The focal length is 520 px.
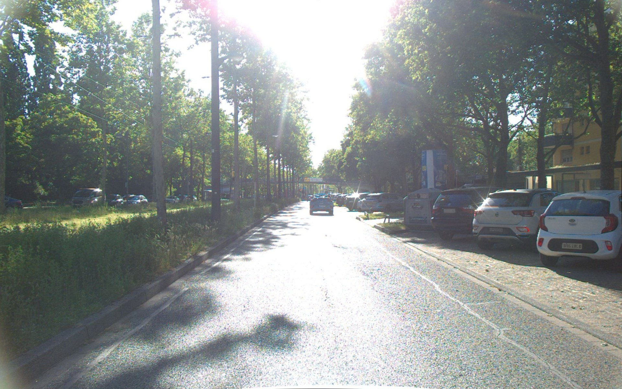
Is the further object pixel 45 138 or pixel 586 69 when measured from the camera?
pixel 45 138

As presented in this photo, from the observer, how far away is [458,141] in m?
57.8

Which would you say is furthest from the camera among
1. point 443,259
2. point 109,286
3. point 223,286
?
point 443,259

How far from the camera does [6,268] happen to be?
5466mm

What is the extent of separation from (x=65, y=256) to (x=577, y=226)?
9.07 meters

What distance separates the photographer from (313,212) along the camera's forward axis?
38720mm

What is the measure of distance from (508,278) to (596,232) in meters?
1.93

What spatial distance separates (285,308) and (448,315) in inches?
84.8

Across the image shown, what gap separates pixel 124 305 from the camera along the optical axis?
648 cm

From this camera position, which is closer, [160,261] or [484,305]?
[484,305]

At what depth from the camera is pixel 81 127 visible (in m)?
56.5

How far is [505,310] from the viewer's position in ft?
23.5

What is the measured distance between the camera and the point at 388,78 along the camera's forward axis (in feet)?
113

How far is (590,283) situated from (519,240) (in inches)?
159

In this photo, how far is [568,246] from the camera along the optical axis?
33.6 feet

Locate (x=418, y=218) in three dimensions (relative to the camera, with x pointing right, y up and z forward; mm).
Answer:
(4014, -1030, 20570)

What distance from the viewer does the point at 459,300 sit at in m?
7.81

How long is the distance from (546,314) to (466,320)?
1.24m

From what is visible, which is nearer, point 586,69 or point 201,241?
point 201,241

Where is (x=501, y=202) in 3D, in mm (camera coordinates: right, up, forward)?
(4818, -280, 13595)

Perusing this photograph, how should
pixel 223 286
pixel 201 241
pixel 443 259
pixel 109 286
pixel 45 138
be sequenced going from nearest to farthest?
pixel 109 286 < pixel 223 286 < pixel 443 259 < pixel 201 241 < pixel 45 138

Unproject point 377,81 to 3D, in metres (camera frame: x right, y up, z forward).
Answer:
(4.64, 7.95, 39.75)

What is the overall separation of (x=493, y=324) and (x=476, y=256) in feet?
22.5
